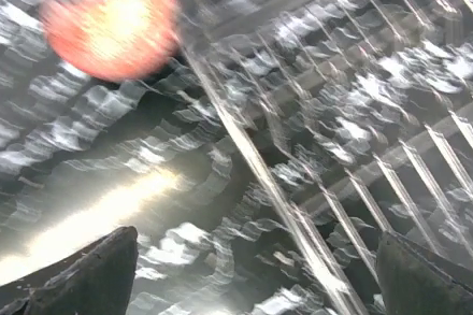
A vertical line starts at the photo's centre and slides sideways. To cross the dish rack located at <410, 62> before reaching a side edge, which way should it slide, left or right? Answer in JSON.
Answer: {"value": "right"}
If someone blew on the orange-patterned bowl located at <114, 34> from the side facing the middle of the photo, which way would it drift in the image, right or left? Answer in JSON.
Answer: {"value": "left"}
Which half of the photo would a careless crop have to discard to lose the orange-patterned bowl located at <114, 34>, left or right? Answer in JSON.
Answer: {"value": "left"}
